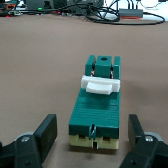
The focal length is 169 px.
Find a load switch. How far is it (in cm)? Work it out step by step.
Pixel: (96, 105)
Edge pixels: (76, 101), (119, 102)
Apparent span = √((119 - 76)² + (102 - 101)²) = 43 px
True span ≈ 4.2 cm
Distance = focal length × true span / apparent span = 169 × 4.2 / 43 = 16.5 cm
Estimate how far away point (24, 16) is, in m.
0.624
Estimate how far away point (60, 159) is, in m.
0.142
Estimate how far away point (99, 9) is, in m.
0.647
